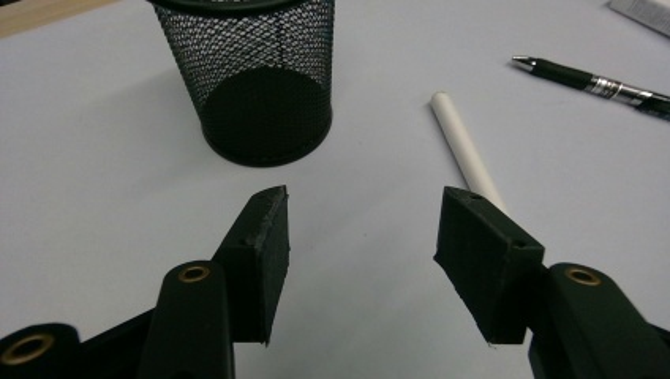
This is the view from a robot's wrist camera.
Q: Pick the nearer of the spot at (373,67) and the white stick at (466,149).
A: The white stick at (466,149).
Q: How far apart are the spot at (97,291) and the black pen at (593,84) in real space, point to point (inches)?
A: Close to 13.1 in.
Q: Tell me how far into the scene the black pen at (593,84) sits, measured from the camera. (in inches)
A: Looks like 9.5 in.
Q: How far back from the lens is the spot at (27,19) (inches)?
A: 12.5 in or so.
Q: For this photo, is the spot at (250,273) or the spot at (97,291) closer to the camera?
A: That's the spot at (250,273).
